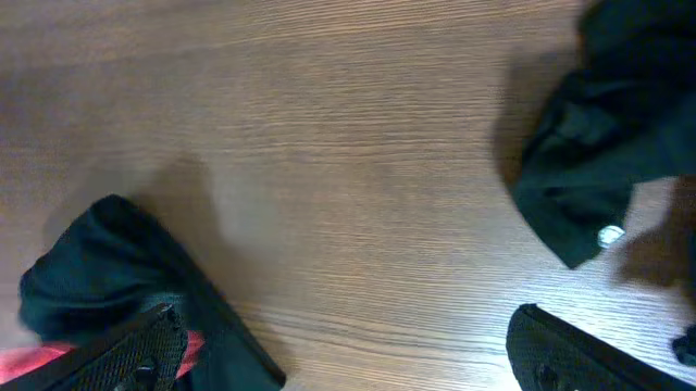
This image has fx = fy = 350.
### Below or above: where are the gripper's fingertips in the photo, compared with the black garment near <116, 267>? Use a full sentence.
In the photo, the gripper's fingertips are below the black garment near <116, 267>.

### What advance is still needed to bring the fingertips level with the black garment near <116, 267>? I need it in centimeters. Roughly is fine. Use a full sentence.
The approach-axis offset between the TCP and the black garment near <116, 267> is 18cm.

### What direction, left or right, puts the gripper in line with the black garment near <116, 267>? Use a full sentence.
From the hand's current position, the black garment near <116, 267> is to the left.

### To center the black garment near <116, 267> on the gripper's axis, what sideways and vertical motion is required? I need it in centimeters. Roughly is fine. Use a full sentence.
To line the gripper up with the black garment near <116, 267> in its own frame, it should move 20cm left and 12cm down.

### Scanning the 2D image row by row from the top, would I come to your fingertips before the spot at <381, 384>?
Yes.

